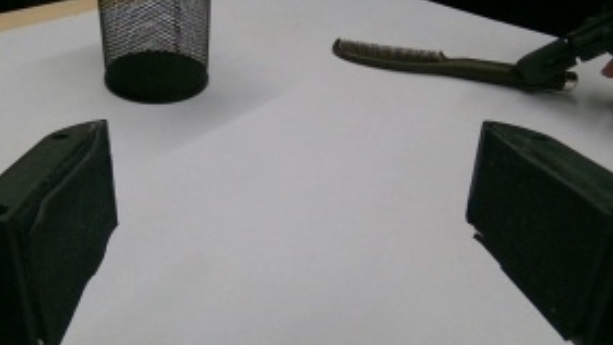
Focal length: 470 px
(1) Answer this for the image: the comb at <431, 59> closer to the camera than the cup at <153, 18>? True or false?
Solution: false
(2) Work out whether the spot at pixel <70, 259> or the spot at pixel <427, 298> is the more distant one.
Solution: the spot at pixel <427, 298>
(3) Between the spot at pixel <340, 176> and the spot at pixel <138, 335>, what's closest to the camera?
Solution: the spot at pixel <138, 335>
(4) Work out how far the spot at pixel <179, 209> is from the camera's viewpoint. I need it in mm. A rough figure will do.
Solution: 262 mm
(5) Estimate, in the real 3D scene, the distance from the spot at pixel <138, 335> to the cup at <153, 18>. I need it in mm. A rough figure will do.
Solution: 206 mm
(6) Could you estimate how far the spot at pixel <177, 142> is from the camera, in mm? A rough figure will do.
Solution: 312 mm
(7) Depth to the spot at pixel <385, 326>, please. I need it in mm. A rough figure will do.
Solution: 225 mm
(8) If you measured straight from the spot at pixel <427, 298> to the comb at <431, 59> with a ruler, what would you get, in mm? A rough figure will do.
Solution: 272 mm
